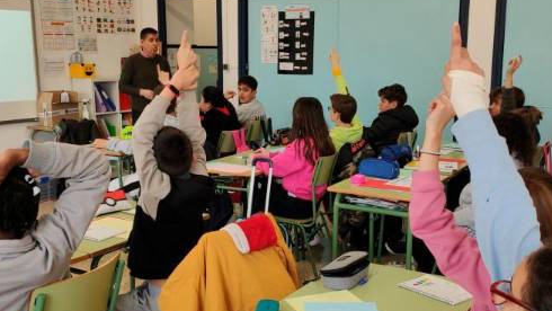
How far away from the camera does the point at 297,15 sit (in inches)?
280

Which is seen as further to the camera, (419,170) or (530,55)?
(530,55)

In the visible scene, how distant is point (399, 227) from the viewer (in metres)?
4.71

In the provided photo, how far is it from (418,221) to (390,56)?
5149 mm

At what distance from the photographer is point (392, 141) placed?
203 inches

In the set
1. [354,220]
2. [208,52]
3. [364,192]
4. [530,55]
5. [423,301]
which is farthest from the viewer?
[208,52]

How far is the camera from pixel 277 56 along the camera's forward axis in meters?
7.33

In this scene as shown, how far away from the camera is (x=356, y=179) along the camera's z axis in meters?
3.98

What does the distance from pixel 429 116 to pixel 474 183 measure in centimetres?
23

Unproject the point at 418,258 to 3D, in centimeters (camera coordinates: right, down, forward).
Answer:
(96, 69, 411)

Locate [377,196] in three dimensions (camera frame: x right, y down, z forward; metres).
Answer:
(0.61, 0.25, 3.68)

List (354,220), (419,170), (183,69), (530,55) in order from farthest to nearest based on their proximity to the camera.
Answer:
(530,55)
(354,220)
(183,69)
(419,170)

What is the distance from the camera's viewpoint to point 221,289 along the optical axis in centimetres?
202

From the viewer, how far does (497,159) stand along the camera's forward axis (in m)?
1.19

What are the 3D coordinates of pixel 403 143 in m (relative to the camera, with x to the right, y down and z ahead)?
(1.09, -0.10, 5.24)

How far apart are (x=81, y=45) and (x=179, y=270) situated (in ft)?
19.6

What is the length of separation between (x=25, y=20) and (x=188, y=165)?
4.85 meters

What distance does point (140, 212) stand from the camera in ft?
8.70

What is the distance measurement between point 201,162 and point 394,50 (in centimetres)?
382

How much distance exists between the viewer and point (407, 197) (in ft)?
11.8

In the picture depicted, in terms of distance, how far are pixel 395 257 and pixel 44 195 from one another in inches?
146

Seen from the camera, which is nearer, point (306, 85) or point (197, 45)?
point (306, 85)

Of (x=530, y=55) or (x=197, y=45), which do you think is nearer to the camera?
(x=530, y=55)
